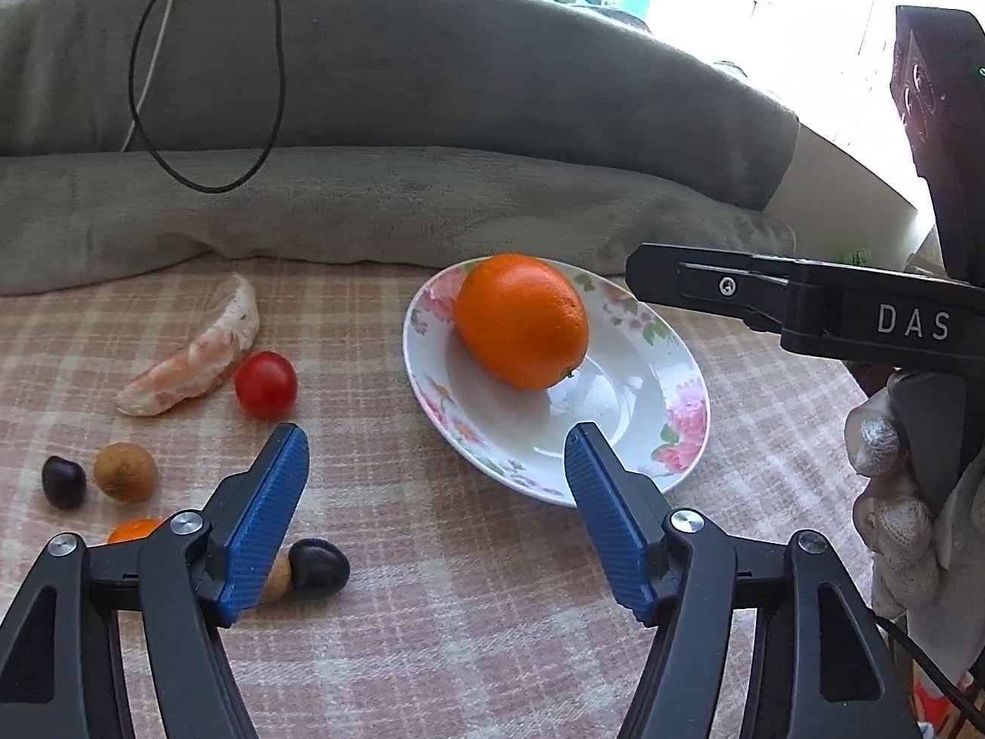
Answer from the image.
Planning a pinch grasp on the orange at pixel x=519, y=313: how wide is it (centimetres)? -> Looks like 6.2 cm.
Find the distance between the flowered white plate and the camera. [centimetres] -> It's roughly 26.3 cm from the lens.
